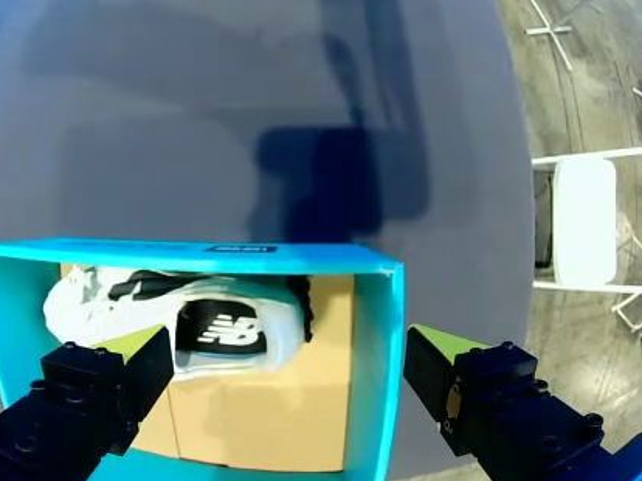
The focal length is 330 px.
> Is the spot at pixel <438, 204> nearer than 18 inches to the camera or not? Write 1 for yes and 0 for no.
1
> What is the depth value of the spot at pixel <292, 67>? Tell me briefly.
The depth is 12.8 inches.
> In this photo, does the spot at pixel <141, 224> lie less than 7 inches from the point the shot was taken from? Write 1 for yes and 0 for no.
0
> What's the spatial distance between the spot at pixel <141, 224> and the spot at pixel <292, 67>? Tell me briefly.
approx 9.5 inches
> Find the distance between the spot at pixel <194, 173> and the camera. Tell me briefly.
Somewhere near 12.7 inches.
